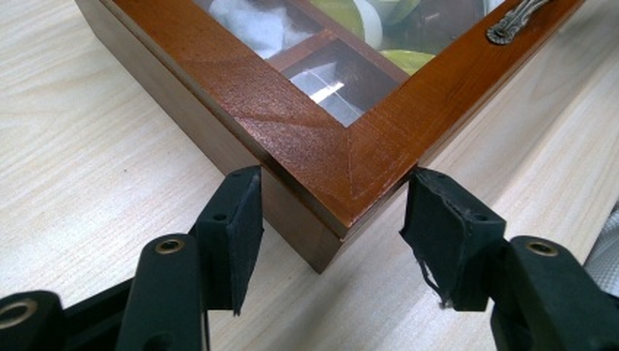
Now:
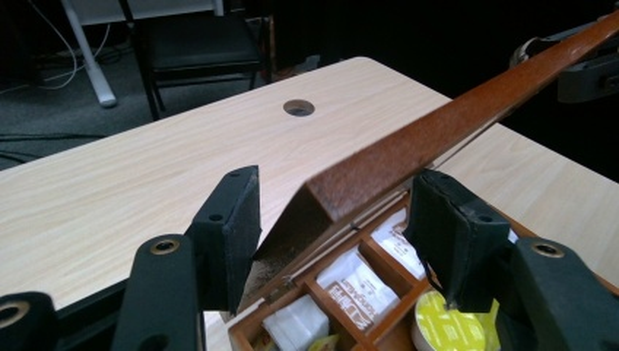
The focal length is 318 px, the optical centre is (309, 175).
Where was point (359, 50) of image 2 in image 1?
out of view
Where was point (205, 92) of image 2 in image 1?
out of view
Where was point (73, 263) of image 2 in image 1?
out of view
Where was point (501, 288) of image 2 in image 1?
on the gripper
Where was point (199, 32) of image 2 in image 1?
out of view
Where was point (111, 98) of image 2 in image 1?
out of view
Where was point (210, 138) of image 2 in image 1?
out of view
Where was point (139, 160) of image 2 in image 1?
out of view
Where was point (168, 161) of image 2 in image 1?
out of view
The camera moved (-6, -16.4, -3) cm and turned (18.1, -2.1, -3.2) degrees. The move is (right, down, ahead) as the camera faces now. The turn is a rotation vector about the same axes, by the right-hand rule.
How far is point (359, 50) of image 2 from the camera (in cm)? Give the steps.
Same point in image 1: out of view, so can't triangulate
Depth ~ 138.9 cm
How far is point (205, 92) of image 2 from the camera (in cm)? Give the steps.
Same point in image 1: out of view, so can't triangulate
Depth ~ 161.6 cm
